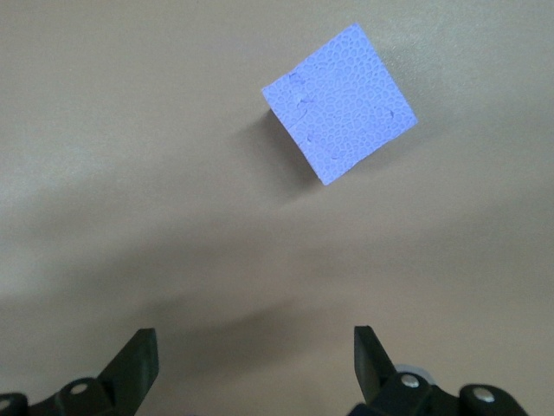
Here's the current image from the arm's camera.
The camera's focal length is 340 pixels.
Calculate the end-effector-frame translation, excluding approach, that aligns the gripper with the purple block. The move is 42 mm right and 110 mm up.
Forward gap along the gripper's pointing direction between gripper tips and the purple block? Approx. 13 mm.
